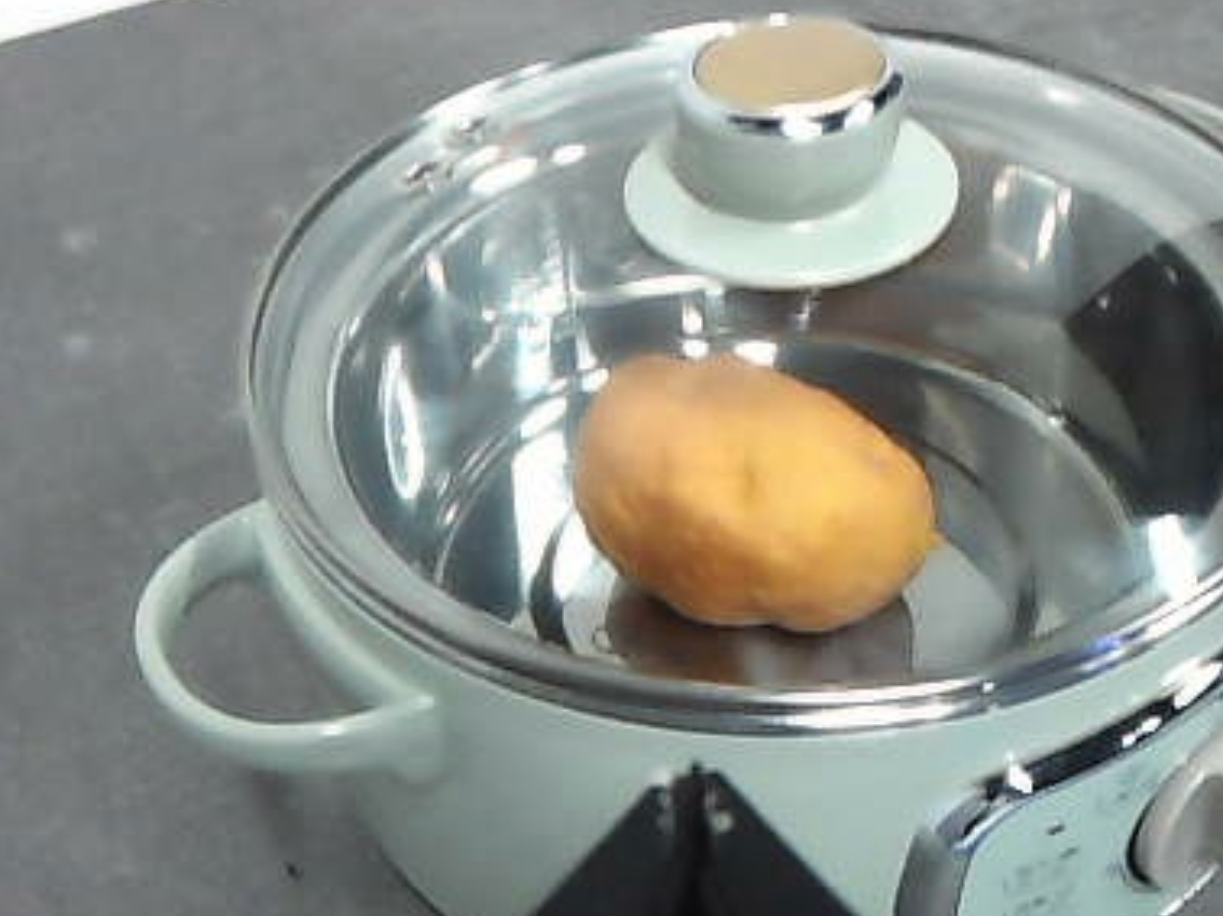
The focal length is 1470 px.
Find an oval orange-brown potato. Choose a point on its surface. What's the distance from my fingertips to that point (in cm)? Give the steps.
Where the fingertips would meet: at (690, 823), depth ≈ 13.3 cm
Oval orange-brown potato: at (736, 490), depth ≈ 34.0 cm
Ahead = object depth - fingertip depth = 34.0 - 13.3 = 20.7 cm
Right of the fingertips ≈ 1.1 cm
Down from the fingertips ≈ -3.5 cm
Total distance = √(ahead² + right² + down²) = √(20.7² + 1.1² + (-3.5)²) = 21.0 cm
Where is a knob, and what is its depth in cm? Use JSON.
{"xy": [1218, 817], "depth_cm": 29.0}
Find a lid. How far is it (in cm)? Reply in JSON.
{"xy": [1036, 263], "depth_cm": 39.0}
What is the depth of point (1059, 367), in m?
0.401
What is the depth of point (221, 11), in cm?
75.6
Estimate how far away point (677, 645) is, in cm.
37.2
